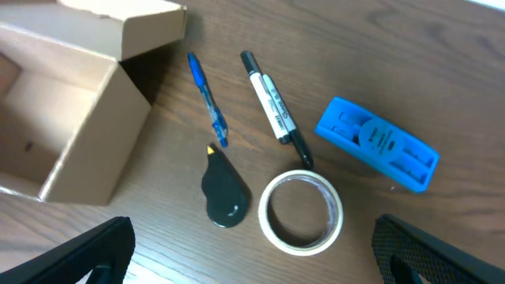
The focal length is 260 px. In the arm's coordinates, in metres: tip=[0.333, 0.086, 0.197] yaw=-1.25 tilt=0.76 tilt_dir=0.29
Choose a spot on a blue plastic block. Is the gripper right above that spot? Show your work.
Blue plastic block: pixel (357, 130)
Spot straight below the gripper: (244, 231)
Offset right in the image ≈ 0.133 m
Offset up in the image ≈ 0.116 m
Image right, in the arm's axes = (cos(yaw), sin(yaw)) = (cos(-1.25), sin(-1.25)) = (0.315, -0.949)
Image up, in the arm's axes = (-sin(yaw), cos(yaw)) = (0.949, 0.315)
Move = offset right · image right + offset up · image up = 0.133 · (0.315, -0.949) + 0.116 · (0.949, 0.315) = (0.152, -0.090) m
Target = tip + move = (0.333, 0.086) + (0.152, -0.090) = (0.485, -0.004) m
Distance to move = √(0.152² + (-0.090)²) = 0.177 m
Lined up (within 0.02 m)? 0.177 ≥ 0.02, so no
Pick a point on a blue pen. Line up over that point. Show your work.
Blue pen: pixel (219, 126)
Spot straight below the gripper: (244, 231)
Offset right in the image ≈ -0.033 m
Offset up in the image ≈ 0.122 m
Image right, in the arm's axes = (cos(yaw), sin(yaw)) = (cos(-1.25), sin(-1.25)) = (0.315, -0.949)
Image up, in the arm's axes = (-sin(yaw), cos(yaw)) = (0.949, 0.315)
Move = offset right · image right + offset up · image up = -0.033 · (0.315, -0.949) + 0.122 · (0.949, 0.315) = (0.105, 0.070) m
Target = tip + move = (0.333, 0.086) + (0.105, 0.070) = (0.438, 0.156) m
Distance to move = √(0.105² + 0.070²) = 0.126 m
Lined up before moving (within 0.02 m)? 0.126 ≥ 0.02, so no
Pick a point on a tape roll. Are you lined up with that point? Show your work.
Tape roll: pixel (301, 174)
Spot straight below the gripper: (244, 231)
Offset right in the image ≈ 0.063 m
Offset up in the image ≈ 0.061 m
Image right, in the arm's axes = (cos(yaw), sin(yaw)) = (cos(-1.25), sin(-1.25)) = (0.315, -0.949)
Image up, in the arm's axes = (-sin(yaw), cos(yaw)) = (0.949, 0.315)
Move = offset right · image right + offset up · image up = 0.063 · (0.315, -0.949) + 0.061 · (0.949, 0.315) = (0.078, -0.041) m
Target = tip + move = (0.333, 0.086) + (0.078, -0.041) = (0.411, 0.045) m
Distance to move = √(0.078² + (-0.041)²) = 0.088 m
Lined up (within 0.02 m)? 0.088 ≥ 0.02, so no
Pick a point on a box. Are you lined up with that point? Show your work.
Box: pixel (74, 106)
Spot straight below the gripper: (244, 231)
Offset right in the image ≈ -0.222 m
Offset up in the image ≈ 0.149 m
Image right, in the arm's axes = (cos(yaw), sin(yaw)) = (cos(-1.25), sin(-1.25)) = (0.315, -0.949)
Image up, in the arm's axes = (-sin(yaw), cos(yaw)) = (0.949, 0.315)
Move = offset right · image right + offset up · image up = -0.222 · (0.315, -0.949) + 0.149 · (0.949, 0.315) = (0.071, 0.258) m
Target = tip + move = (0.333, 0.086) + (0.071, 0.258) = (0.404, 0.344) m
Distance to move = √(0.071² + 0.258²) = 0.268 m
Lined up (within 0.02 m)? 0.268 ≥ 0.02, so no
